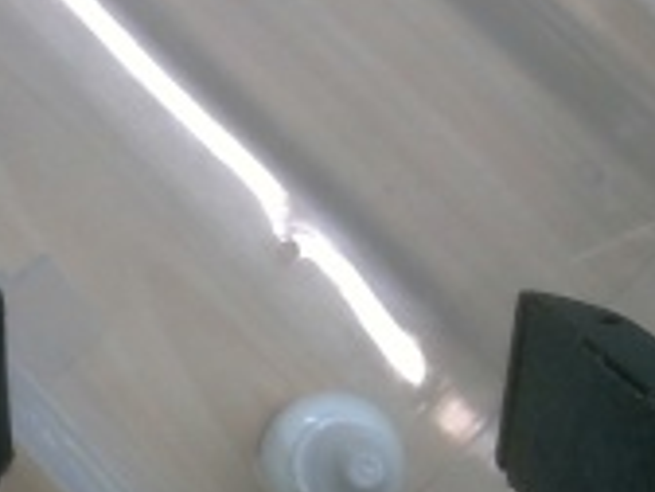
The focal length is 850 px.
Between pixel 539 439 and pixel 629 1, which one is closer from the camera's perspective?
pixel 539 439

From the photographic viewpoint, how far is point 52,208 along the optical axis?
0.24m

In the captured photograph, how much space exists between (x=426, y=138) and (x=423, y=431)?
0.09m

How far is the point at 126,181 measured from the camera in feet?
0.80

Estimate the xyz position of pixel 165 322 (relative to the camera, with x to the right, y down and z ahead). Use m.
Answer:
(-0.046, 0.022, 0.237)

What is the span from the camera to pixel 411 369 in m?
0.24

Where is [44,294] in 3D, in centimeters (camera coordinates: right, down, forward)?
(-8.1, 1.4, 23.3)

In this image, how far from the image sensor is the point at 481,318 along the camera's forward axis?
0.25 meters

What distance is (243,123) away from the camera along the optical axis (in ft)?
0.83

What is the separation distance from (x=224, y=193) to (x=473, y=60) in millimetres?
85

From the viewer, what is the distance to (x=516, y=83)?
26.8 cm

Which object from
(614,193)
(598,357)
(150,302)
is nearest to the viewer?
(598,357)

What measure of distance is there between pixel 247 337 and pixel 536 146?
102 millimetres

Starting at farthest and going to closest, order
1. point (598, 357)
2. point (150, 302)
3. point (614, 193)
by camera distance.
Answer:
point (614, 193)
point (150, 302)
point (598, 357)

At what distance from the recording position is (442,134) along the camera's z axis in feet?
0.86

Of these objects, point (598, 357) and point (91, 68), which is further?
point (91, 68)

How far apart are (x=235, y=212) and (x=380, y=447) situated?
0.304ft

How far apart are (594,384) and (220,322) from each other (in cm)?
16.0

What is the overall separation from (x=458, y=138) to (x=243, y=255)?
0.238ft

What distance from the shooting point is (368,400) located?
240 millimetres

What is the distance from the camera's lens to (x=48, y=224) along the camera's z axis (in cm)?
23.8

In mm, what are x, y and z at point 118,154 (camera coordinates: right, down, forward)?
(-62, -27, 246)

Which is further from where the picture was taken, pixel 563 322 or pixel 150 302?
pixel 150 302
